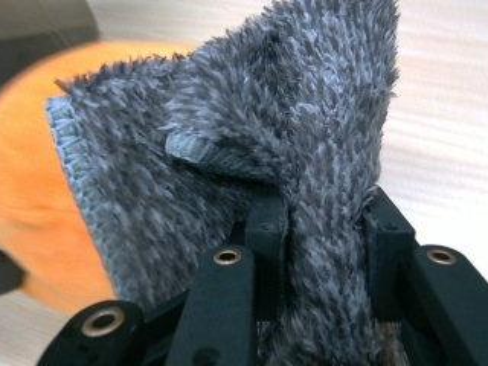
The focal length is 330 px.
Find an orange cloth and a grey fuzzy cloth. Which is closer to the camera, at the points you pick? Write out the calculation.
Orange cloth: pixel (23, 218), depth ≈ 12.3 cm
Grey fuzzy cloth: pixel (182, 130), depth ≈ 8.7 cm
Comparison: 8.7 < 12.3
Closer: grey fuzzy cloth
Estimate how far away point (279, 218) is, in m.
0.080
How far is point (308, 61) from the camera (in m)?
0.092
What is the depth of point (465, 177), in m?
0.202
